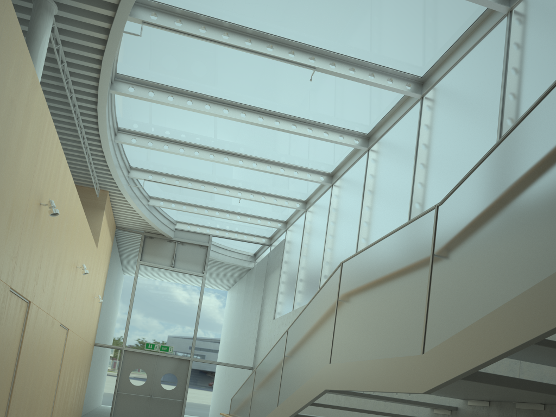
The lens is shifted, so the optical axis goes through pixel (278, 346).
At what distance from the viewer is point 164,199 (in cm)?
1235

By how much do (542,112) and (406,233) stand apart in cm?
120

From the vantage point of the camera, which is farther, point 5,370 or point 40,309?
point 40,309

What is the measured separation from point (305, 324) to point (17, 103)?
11.5 ft

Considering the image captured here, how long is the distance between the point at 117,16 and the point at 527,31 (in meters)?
4.48

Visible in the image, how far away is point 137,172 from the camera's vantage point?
34.8 feet

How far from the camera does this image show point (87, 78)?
657 cm

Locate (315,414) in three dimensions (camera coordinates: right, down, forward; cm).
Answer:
(71, 128, 875)

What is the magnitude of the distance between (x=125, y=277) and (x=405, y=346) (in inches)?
471

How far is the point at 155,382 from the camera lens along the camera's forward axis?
13.7 m

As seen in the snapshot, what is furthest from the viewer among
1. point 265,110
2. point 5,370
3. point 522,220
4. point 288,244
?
point 288,244

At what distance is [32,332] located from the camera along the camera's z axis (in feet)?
20.1

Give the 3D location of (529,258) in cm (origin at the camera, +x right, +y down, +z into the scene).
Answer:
(120, -42, 220)

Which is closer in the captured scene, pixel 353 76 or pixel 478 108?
pixel 478 108

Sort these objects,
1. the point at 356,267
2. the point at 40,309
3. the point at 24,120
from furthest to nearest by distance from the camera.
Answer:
the point at 40,309 → the point at 24,120 → the point at 356,267

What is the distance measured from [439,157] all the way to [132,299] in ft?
32.7

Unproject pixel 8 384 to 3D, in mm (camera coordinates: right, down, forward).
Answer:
(-3224, 456, 5517)

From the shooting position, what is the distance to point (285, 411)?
5.38 metres

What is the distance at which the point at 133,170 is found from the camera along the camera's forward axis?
10.6 m

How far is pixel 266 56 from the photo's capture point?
6.15 m

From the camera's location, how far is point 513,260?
90.5 inches

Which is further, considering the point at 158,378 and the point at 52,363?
the point at 158,378

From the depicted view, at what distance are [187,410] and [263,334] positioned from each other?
3239 millimetres
